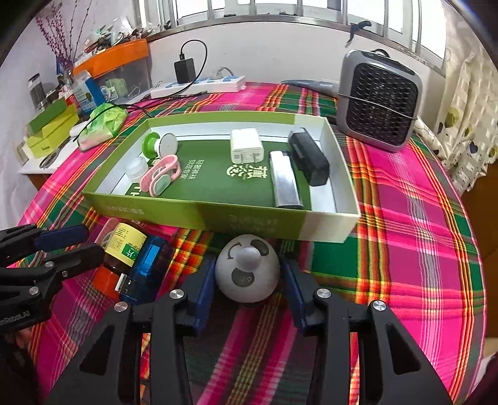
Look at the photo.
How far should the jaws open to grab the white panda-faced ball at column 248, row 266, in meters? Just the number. 0.037
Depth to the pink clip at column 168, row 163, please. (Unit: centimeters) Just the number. 18.4
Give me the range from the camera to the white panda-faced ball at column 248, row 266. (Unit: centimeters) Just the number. 10.1
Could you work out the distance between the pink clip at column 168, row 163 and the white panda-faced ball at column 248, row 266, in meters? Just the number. 0.141
